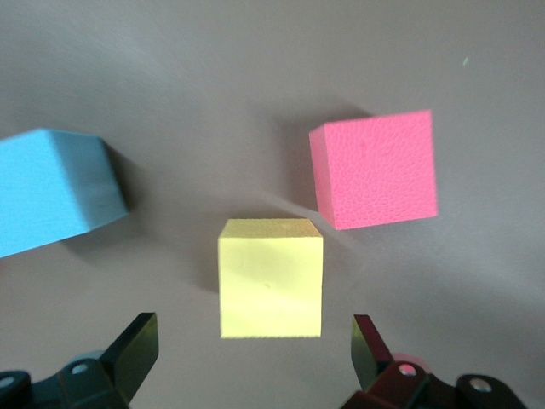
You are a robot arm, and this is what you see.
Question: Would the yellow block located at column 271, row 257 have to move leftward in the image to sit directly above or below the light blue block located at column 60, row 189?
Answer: Yes.

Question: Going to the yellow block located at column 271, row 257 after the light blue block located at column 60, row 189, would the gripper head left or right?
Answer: Right.

